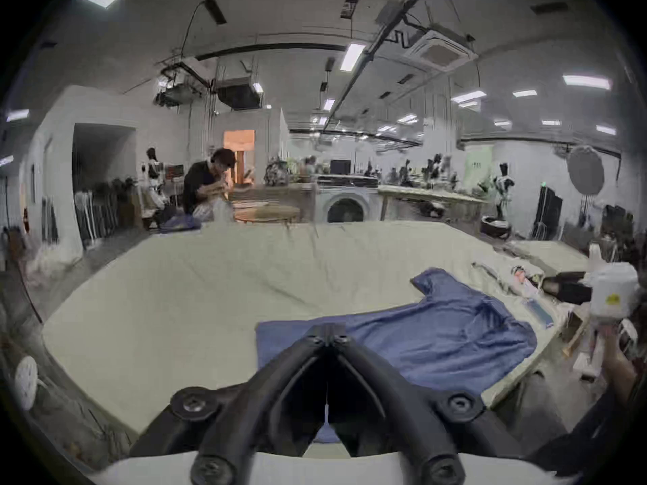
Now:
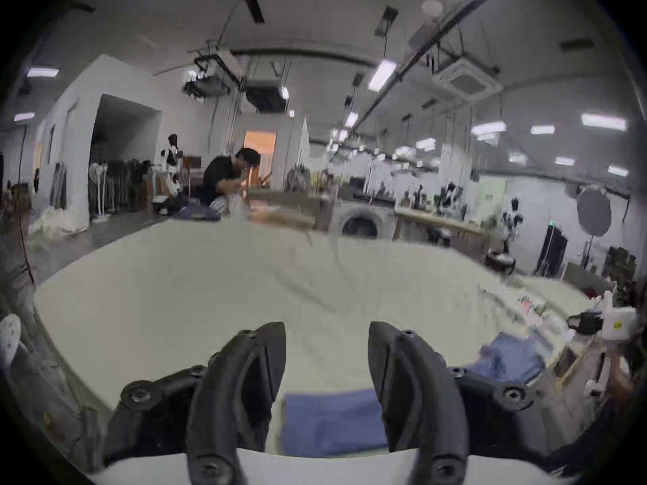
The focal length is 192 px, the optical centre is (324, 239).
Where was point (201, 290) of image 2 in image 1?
[182, 301]
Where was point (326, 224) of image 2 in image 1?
[311, 212]
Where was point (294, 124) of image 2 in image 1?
[271, 117]
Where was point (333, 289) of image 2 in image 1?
[309, 282]
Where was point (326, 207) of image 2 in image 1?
[310, 195]
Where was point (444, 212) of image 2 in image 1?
[433, 184]
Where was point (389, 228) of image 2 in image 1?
[375, 208]
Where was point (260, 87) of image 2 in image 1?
[232, 86]
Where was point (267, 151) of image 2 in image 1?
[248, 147]
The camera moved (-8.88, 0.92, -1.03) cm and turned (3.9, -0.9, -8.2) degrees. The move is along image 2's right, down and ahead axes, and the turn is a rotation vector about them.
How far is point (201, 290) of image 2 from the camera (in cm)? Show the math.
Match in image 1: (182, 301)
Lens distortion: too large to triangulate
Estimated depth ≈ 42.9 cm
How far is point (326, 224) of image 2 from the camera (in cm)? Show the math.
Match in image 1: (311, 212)
Lens distortion: small
With the camera's turn undone = (311, 212) rotated by (-3.9, 0.9, 8.2) degrees = (317, 224)
Parallax in x = 317 − 326 = -9 px, too small to triangulate
Estimated depth ≈ 186.6 cm
